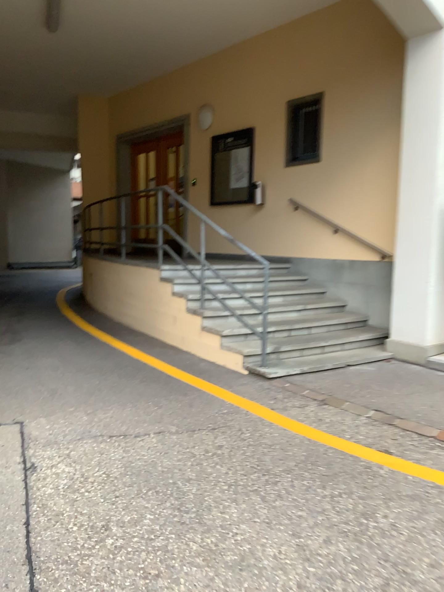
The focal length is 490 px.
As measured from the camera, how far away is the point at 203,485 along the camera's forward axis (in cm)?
261

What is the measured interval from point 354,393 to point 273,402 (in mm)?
734

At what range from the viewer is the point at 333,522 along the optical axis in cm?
233

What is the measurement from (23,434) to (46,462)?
1.30 ft

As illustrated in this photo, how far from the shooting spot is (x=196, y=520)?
2.31 metres

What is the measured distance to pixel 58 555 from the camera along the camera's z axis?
2053mm

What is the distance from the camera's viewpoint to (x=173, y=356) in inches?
193

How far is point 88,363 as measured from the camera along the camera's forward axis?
15.1 ft

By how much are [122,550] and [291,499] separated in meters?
0.89

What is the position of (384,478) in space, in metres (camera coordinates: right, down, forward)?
(0.91, 1.06, 2.74)

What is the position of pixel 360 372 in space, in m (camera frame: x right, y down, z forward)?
(1.31, 0.78, 4.60)

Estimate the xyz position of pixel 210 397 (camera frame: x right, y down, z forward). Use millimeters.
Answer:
(-84, 860, 3891)

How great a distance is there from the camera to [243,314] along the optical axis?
4.82 meters

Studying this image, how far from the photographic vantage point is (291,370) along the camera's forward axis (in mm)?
4512

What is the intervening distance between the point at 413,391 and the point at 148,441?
2342 millimetres

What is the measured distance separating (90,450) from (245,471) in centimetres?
93

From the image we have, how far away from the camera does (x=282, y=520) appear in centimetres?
234
